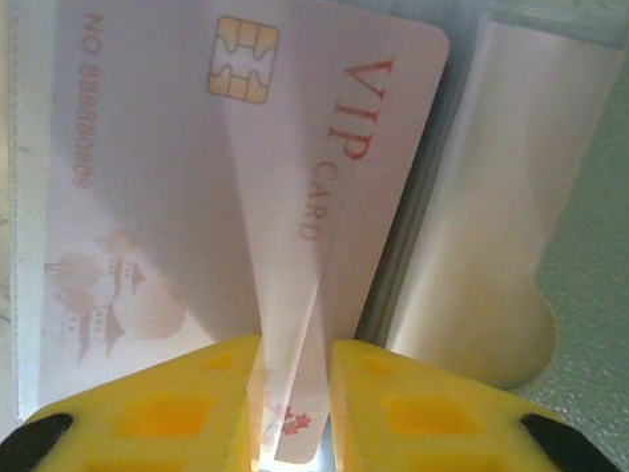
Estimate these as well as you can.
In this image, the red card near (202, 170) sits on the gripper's left.
